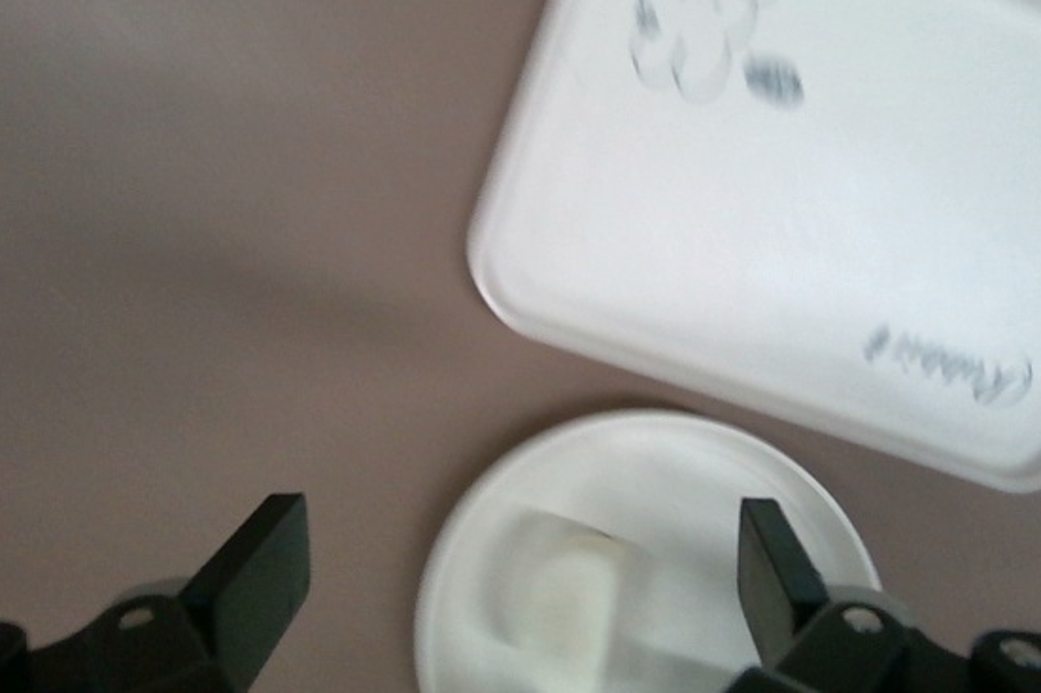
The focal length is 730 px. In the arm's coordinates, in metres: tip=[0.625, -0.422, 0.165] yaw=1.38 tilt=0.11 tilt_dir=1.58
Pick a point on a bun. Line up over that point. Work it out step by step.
Bun: at (567, 605)
Going straight down, the gripper lands at: (507, 380)
Error right in the picture ≈ 0.024 m
Error up in the picture ≈ -0.103 m
Picture right, in the arm's axes = (cos(yaw), sin(yaw)) = (cos(1.38), sin(1.38)) = (0.190, 0.982)
Picture up, in the arm's axes = (-sin(yaw), cos(yaw)) = (-0.982, 0.190)
Move = error right × picture right + error up × picture up = 0.024 × (0.190, 0.982) + (-0.103) × (-0.982, 0.190) = (0.106, 0.004) m
Goal = tip + move = (0.625, -0.422) + (0.106, 0.004) = (0.731, -0.418) m
Distance to move = √(0.106² + 0.004²) = 0.106 m
Lined up before the move (within 0.02 m)? 0.106 ≥ 0.02, so no
